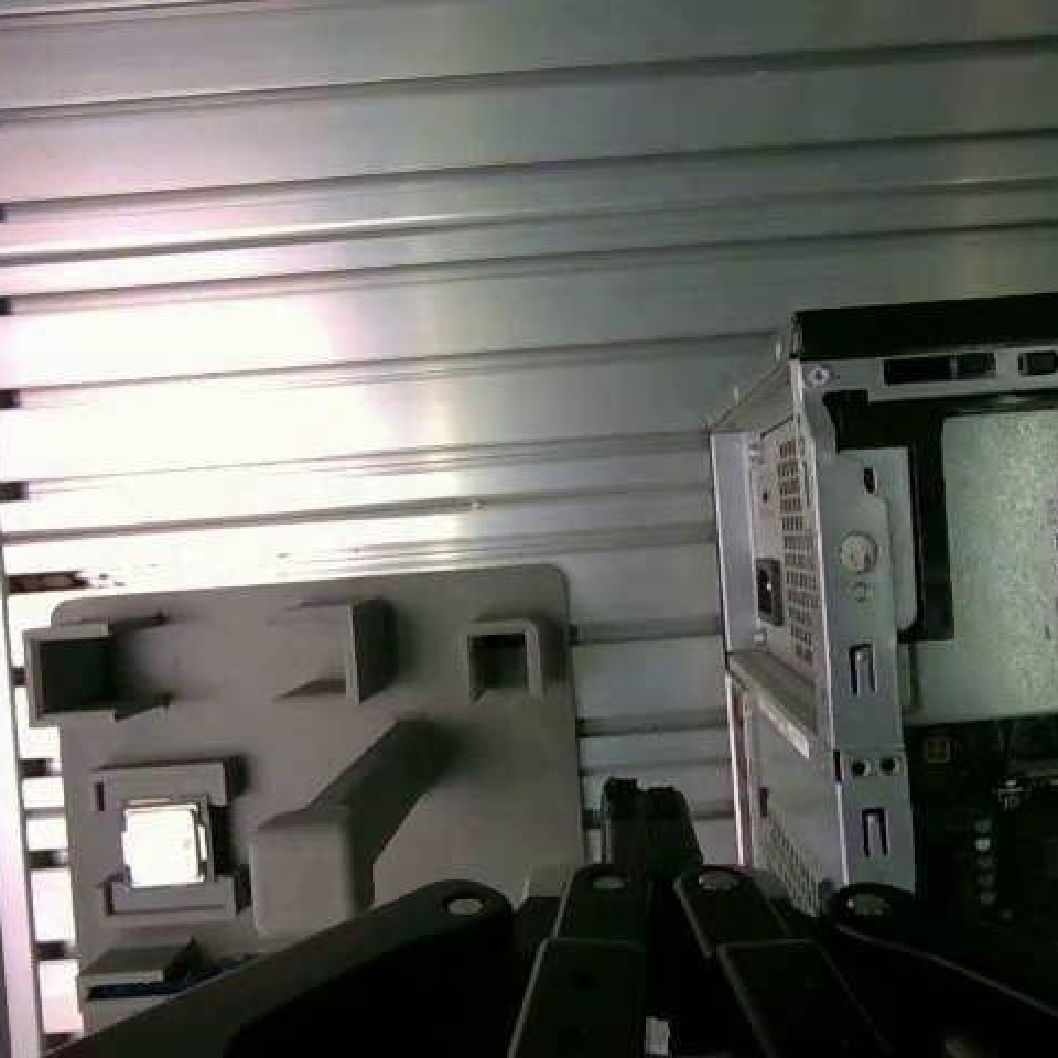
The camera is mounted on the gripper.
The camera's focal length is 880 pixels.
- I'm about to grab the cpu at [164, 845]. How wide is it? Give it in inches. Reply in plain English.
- Measured across, the cpu at [164, 845] comes to 1.3 inches.
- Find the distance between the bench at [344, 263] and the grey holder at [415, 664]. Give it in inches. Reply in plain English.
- As the crow flies, the bench at [344, 263] to the grey holder at [415, 664] is 6.8 inches.
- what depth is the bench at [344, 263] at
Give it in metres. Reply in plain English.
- The bench at [344, 263] is at a depth of 0.371 metres.
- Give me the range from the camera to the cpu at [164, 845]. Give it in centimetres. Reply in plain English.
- The depth of the cpu at [164, 845] is 35.5 centimetres.
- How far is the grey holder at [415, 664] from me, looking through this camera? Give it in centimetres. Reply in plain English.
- From the lens, the grey holder at [415, 664] is about 36.8 centimetres away.
